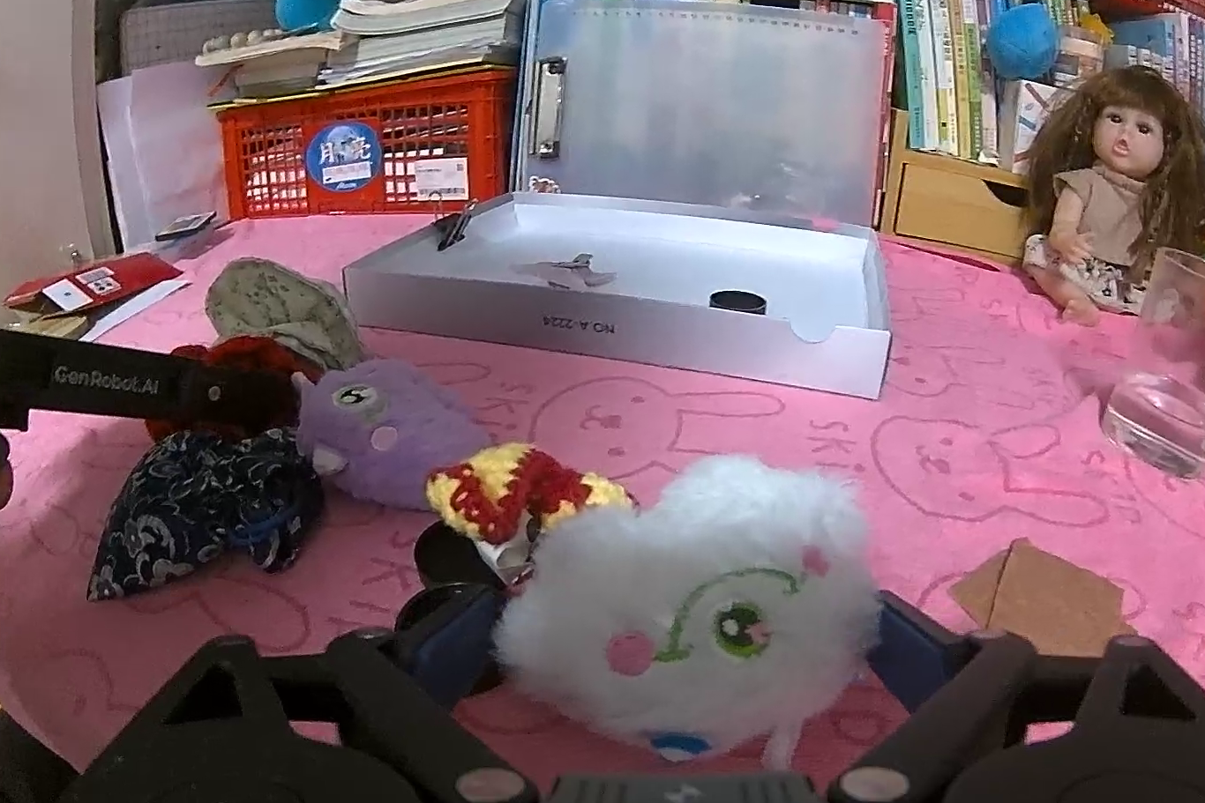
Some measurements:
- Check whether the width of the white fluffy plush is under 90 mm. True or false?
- True.
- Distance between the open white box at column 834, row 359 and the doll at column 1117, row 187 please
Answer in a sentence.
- The direct distance between the open white box and the doll works out to 379 mm.
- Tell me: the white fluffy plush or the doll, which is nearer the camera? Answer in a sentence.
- Out of the white fluffy plush and the doll, closest to the camera is the white fluffy plush.
